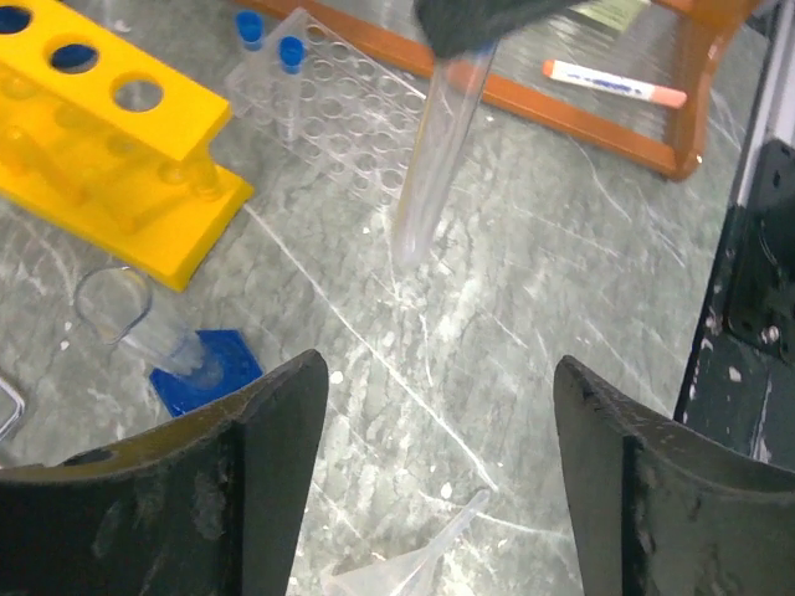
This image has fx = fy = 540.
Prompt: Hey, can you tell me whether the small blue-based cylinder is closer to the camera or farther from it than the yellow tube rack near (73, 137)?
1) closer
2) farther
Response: 1)

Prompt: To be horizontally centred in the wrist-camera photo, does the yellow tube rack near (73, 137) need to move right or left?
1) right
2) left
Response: 1)

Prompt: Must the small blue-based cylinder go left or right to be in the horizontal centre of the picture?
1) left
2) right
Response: 2)

